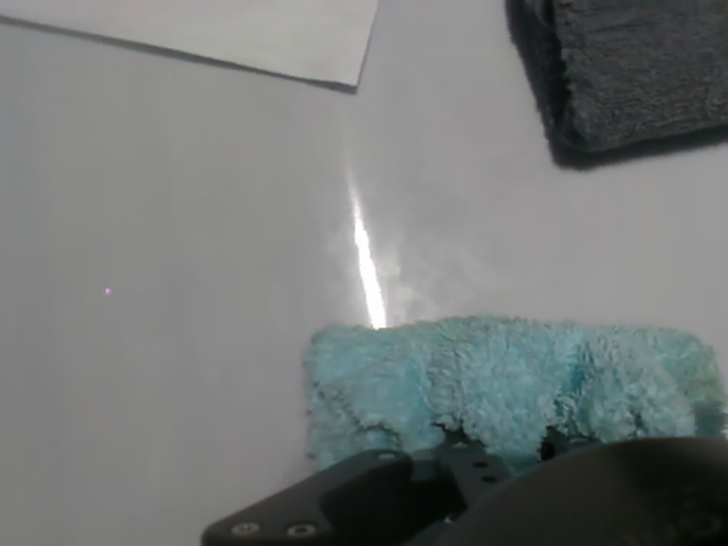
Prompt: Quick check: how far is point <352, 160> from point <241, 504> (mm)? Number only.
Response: 124

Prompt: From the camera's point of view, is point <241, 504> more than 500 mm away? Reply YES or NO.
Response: NO

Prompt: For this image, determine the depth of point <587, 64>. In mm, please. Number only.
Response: 212

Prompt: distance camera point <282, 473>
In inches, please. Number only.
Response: 9.0

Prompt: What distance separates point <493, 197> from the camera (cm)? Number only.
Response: 24.4

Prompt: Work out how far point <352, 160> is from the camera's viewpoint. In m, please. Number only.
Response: 0.246

